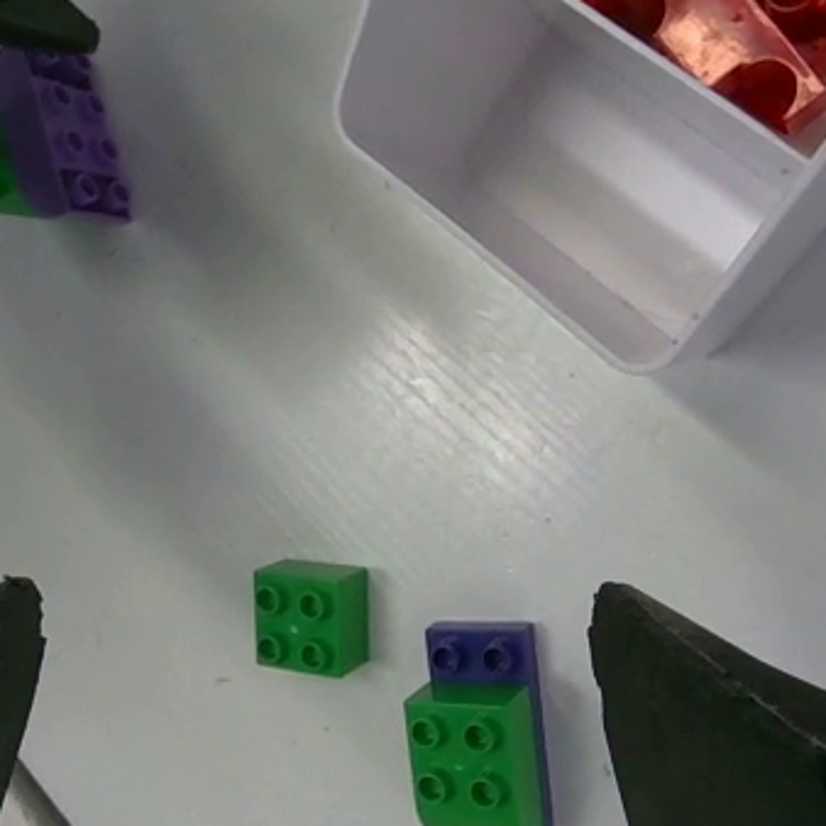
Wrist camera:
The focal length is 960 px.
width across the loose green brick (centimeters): 3.6
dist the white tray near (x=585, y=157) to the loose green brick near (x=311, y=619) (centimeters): 15.4
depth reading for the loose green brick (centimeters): 29.6
